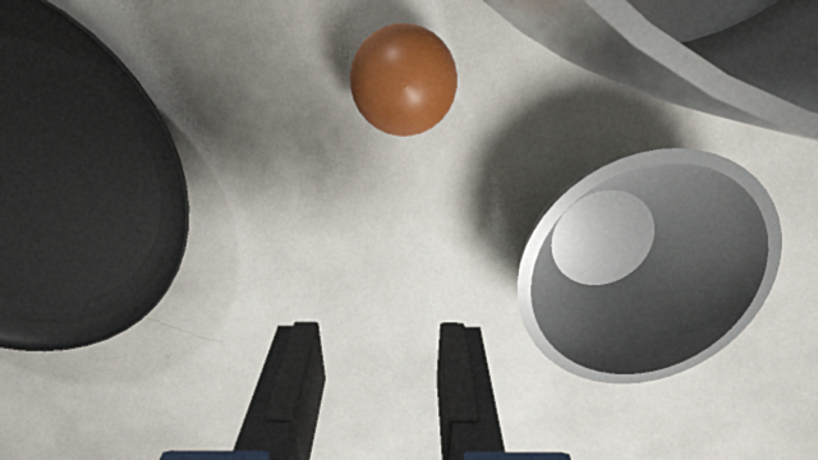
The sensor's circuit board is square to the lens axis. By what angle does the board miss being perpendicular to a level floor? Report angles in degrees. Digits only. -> 69
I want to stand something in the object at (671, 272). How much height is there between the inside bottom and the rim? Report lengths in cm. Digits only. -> 4
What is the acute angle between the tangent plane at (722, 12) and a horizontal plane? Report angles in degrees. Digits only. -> 0
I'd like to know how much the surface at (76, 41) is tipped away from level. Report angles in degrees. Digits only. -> 28
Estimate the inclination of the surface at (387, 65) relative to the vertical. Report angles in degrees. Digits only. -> 66
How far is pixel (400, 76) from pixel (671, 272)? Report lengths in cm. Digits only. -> 15
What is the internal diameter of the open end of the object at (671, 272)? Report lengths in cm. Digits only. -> 9
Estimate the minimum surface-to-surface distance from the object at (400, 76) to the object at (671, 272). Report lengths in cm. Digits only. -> 5
